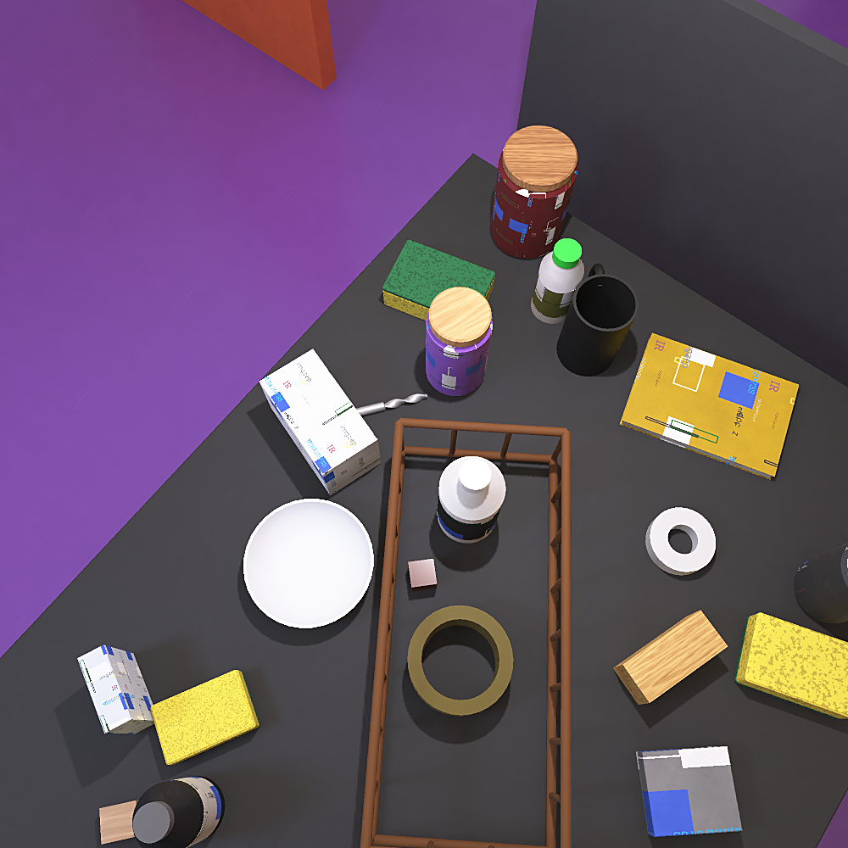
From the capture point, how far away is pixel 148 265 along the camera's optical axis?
1704mm

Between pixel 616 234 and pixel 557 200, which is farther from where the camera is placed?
pixel 616 234

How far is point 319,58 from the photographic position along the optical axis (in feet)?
5.85

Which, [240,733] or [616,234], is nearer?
[240,733]

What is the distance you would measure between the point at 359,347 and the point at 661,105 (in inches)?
18.33

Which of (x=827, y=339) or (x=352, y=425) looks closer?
(x=352, y=425)

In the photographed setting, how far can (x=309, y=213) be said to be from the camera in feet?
5.75

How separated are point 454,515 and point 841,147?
56.9cm

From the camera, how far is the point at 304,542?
0.87 meters

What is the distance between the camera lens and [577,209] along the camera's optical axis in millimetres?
1229

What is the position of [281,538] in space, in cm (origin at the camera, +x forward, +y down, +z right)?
(86.8, 12.3, -15.3)

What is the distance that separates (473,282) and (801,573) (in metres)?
0.48

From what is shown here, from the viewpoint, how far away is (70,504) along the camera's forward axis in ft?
4.97

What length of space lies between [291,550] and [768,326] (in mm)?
748

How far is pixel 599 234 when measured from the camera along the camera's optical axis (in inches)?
40.13

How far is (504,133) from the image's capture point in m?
1.83

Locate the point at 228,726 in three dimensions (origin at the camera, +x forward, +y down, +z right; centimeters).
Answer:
(78.3, 29.3, -19.0)

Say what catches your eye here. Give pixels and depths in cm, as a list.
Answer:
- sponge (204, 716): 78.6 cm
